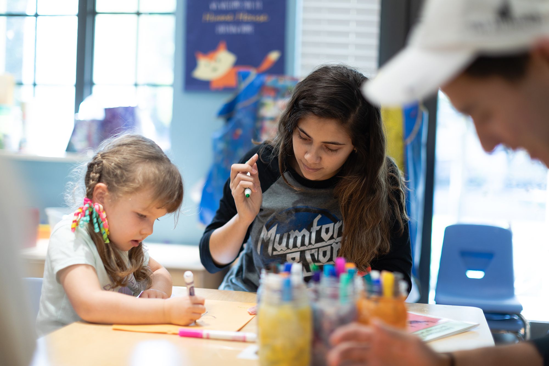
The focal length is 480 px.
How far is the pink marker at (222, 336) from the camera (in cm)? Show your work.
Edge pixels: (178, 332), (256, 338)
True size across the line of sight ~ 15.4 cm
Size in the image = sqrt((256 - 178)**2 + (338 - 332)**2) = 78 px
Depth = focal length * true size / size in the image = 480 * 15.4 / 78 = 94.8 cm
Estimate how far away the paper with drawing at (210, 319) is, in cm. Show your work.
Edge pixels: (113, 325), (253, 317)
True size across the line of sight ~ 31.0 cm
Size in the image = sqrt((253 - 113)**2 + (325 - 317)**2) = 140 px
Depth = focal length * true size / size in the image = 480 * 31.0 / 140 = 106.3 cm
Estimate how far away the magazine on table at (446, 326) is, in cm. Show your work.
Edge pixels: (407, 313), (477, 325)
True size across the line of sight ~ 15.6 cm
Size in the image = sqrt((477 - 407)**2 + (325 - 313)**2) = 71 px
Depth = focal length * true size / size in the image = 480 * 15.6 / 71 = 105.5 cm
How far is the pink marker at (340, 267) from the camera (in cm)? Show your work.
Edge pixels: (340, 256), (339, 276)
True size across the line of sight ~ 3.2 cm
Size in the image = sqrt((340 - 339)**2 + (276 - 256)**2) = 20 px
Depth = focal length * true size / size in the image = 480 * 3.2 / 20 = 76.8 cm
